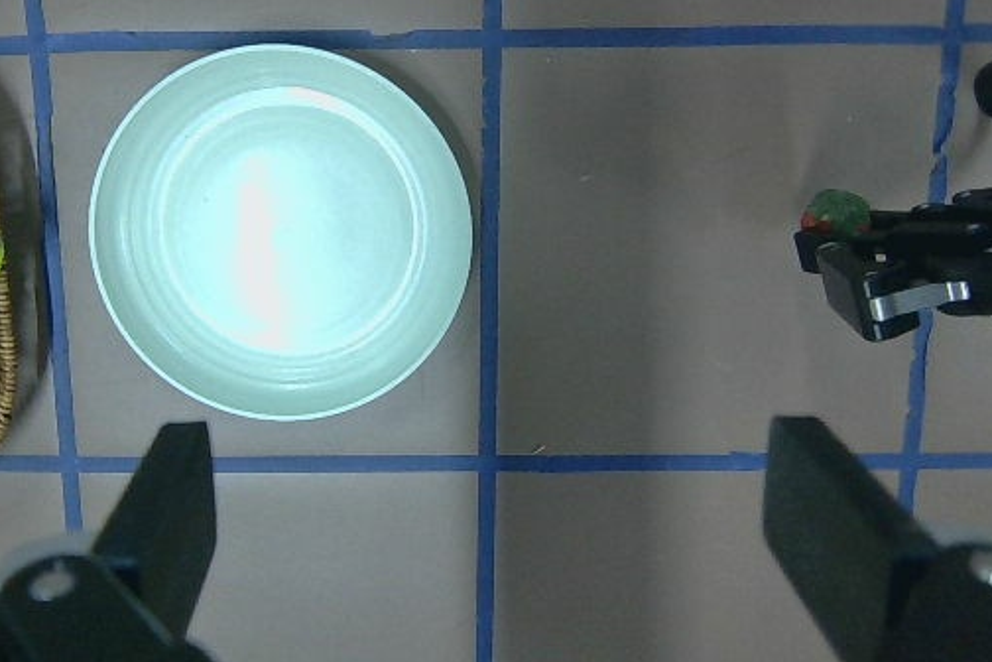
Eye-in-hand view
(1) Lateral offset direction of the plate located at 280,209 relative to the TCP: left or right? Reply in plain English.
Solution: Confirmed: left.
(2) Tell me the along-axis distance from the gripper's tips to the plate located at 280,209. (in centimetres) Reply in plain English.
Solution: The plate located at 280,209 is 33.3 centimeters ahead.
